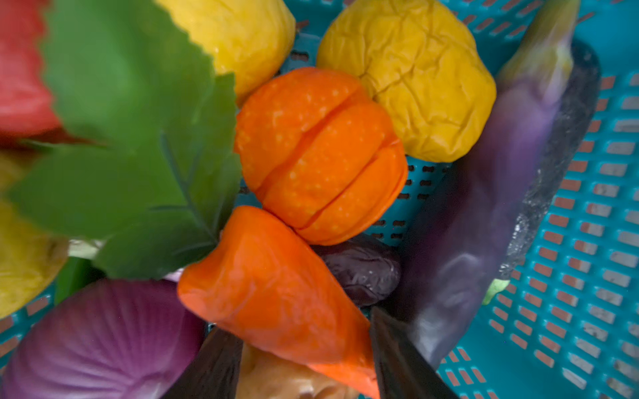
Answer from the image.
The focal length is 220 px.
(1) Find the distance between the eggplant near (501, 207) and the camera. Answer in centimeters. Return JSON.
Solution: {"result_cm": 10.3}
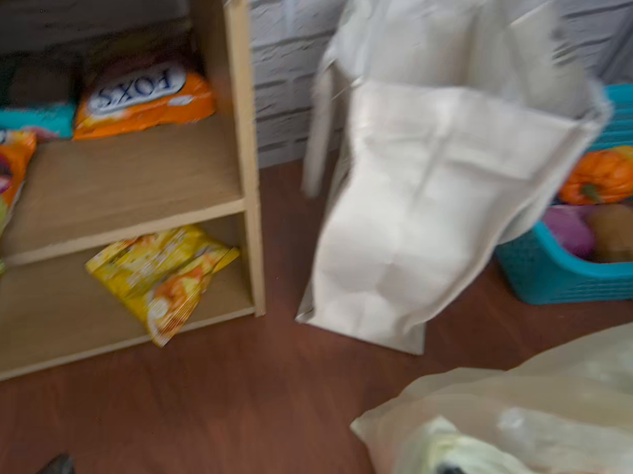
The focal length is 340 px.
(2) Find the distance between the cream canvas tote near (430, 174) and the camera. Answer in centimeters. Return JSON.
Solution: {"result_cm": 25.9}
